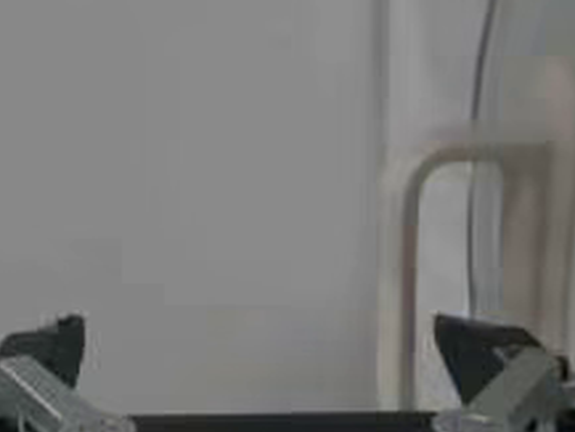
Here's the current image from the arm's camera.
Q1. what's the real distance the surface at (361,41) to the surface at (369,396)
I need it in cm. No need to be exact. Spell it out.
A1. twenty-six centimetres

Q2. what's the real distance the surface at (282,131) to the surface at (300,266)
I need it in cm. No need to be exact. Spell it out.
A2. ten centimetres

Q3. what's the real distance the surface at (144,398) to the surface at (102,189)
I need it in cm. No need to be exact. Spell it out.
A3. sixteen centimetres

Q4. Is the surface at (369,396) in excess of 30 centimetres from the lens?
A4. yes

